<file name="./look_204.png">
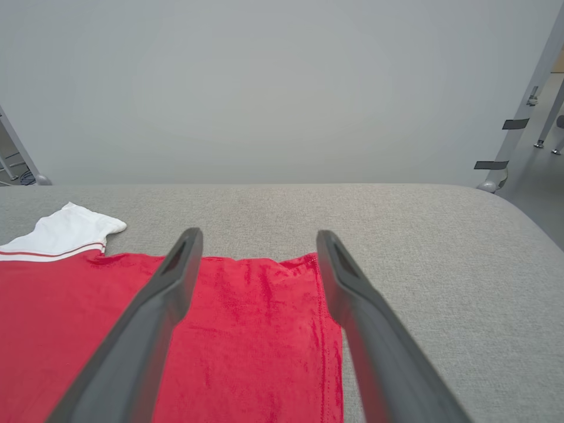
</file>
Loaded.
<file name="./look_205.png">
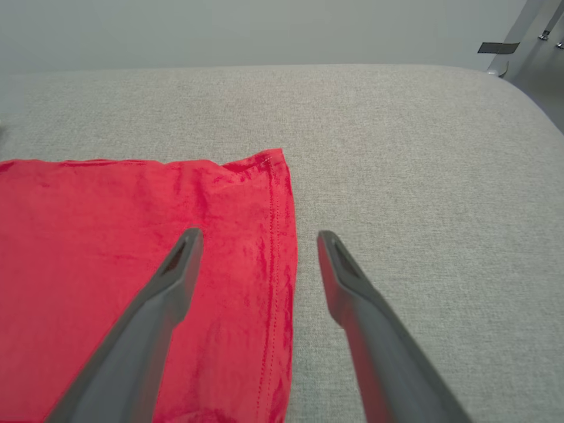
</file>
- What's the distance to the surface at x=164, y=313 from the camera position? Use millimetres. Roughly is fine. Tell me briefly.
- Estimated at 70 mm.
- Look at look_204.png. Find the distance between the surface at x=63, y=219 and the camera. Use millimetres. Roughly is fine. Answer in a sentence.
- Its depth is about 381 mm.
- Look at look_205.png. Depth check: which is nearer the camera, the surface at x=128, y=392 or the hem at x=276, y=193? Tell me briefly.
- Going with the surface at x=128, y=392.
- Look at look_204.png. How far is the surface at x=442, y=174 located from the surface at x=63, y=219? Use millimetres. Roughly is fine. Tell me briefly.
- Just about 751 mm.
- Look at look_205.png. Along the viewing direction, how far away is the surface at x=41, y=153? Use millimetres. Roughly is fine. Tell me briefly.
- Roughly 237 mm from the viewpoint.
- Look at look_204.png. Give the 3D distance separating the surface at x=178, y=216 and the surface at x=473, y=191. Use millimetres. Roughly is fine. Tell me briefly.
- Looks like 458 mm.
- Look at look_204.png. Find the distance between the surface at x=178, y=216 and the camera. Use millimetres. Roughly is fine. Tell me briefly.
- Close to 395 mm.
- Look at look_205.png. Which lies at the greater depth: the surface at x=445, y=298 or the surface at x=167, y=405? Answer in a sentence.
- The surface at x=445, y=298 is more distant.
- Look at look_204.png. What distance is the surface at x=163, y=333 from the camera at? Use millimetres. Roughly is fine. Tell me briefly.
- About 69 mm.
